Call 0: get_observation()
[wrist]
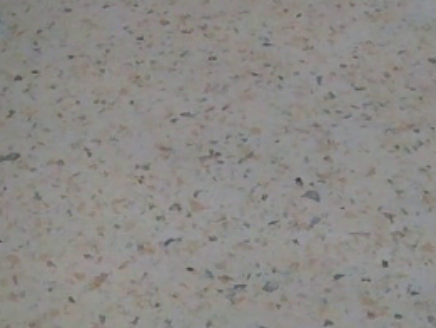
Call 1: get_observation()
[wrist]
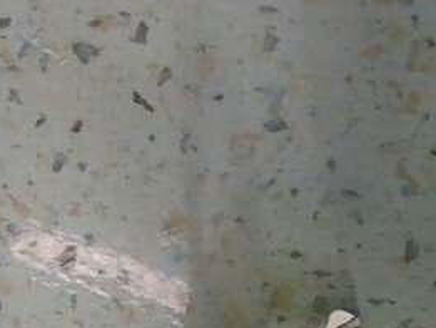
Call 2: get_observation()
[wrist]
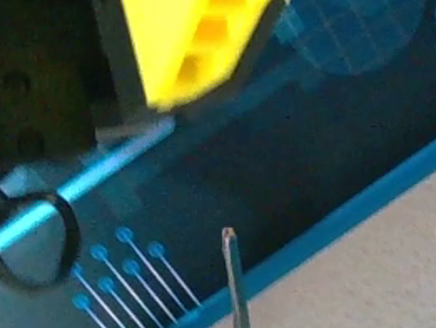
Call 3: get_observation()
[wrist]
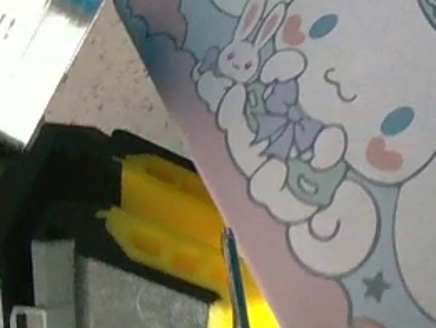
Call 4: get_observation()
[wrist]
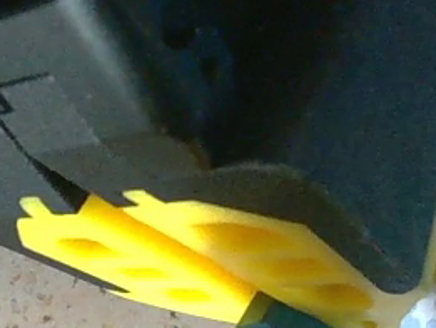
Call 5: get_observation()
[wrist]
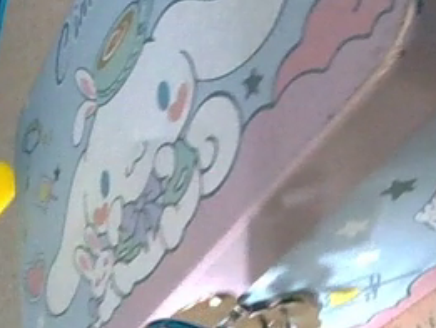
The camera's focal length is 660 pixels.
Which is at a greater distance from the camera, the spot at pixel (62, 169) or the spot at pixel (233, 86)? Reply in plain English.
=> Between the spot at pixel (62, 169) and the spot at pixel (233, 86), the greater distance from the camera belongs to the spot at pixel (62, 169).
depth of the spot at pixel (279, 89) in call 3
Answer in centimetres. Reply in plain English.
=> The depth at the spot at pixel (279, 89) in call 3 is 16.8 centimeters.
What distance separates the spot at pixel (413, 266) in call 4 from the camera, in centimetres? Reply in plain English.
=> Seen from the camera, the spot at pixel (413, 266) in call 4 lies at a depth of 7.8 centimeters.
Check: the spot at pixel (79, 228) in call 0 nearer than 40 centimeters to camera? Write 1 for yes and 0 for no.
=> 1
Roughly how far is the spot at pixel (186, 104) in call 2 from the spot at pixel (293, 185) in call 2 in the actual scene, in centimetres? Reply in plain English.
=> The Euclidean distance from the spot at pixel (186, 104) in call 2 to the spot at pixel (293, 185) in call 2 measures 66.3 centimeters.
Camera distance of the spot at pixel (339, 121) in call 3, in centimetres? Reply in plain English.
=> In camera coordinates, the spot at pixel (339, 121) in call 3 has a depth of 15.5 centimeters.
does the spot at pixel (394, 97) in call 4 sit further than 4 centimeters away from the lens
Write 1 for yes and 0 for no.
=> 1
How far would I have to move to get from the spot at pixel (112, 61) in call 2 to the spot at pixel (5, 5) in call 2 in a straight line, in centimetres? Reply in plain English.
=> The spot at pixel (112, 61) in call 2 and the spot at pixel (5, 5) in call 2 are 2.9 centimeters apart.
